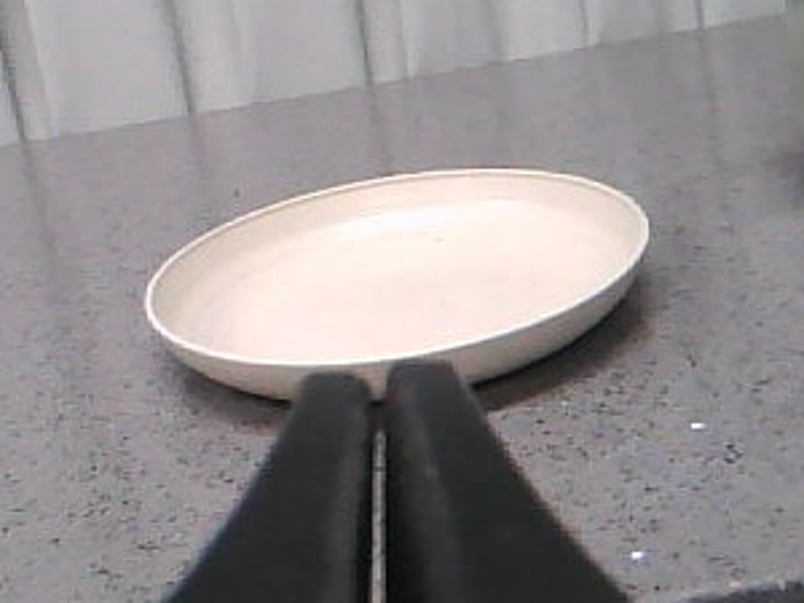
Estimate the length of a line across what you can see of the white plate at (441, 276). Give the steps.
Actual span ≈ 18.9 cm
Endpoints: (146, 309), (638, 255)
Span in pixels = √((638 - 146)² + (309 - 255)²) = 495 px
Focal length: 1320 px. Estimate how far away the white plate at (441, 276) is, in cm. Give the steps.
Distance = focal length × actual span / span in pixels = 1320 × 18.9 / 495 = 50.4 cm
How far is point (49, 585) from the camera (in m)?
0.38
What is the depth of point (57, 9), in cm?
92.1
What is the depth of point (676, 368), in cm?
44.9
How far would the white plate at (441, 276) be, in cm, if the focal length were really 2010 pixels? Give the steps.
Distance = focal length × actual span / span in pixels = 2010 × 18.9 / 495 = 76.7 cm
